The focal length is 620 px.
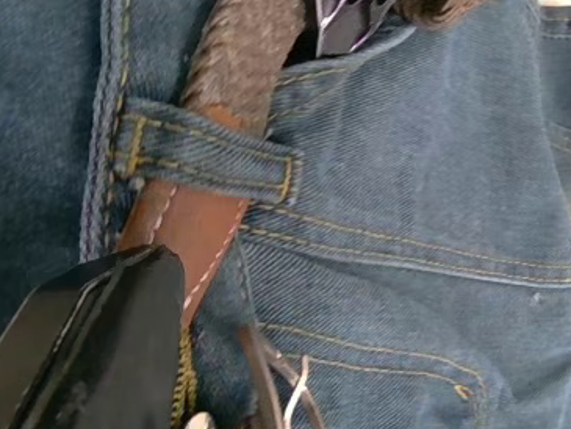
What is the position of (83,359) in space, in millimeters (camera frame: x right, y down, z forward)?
(-21, 15, 66)

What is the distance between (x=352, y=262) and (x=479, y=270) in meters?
0.075

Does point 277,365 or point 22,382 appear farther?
point 277,365

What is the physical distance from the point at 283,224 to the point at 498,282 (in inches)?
4.52

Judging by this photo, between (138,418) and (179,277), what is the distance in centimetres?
2.4

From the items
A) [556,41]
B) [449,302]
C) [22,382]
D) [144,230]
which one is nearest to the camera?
[22,382]

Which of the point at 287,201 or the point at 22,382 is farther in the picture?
the point at 287,201

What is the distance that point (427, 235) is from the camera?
0.198 metres

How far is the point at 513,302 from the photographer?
23.5 cm

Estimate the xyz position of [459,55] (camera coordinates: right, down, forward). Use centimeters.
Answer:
(6.3, -5.8, 22.0)

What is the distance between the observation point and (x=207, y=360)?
124 mm

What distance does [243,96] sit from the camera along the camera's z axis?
131 mm

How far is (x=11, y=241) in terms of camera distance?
4.01 inches

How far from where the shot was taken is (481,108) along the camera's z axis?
0.233m

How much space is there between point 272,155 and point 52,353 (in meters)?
0.080

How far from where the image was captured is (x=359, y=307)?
16.7 centimetres

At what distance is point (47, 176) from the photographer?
0.106 metres

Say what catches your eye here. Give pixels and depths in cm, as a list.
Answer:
- braided belt (251, 21): 13.0 cm
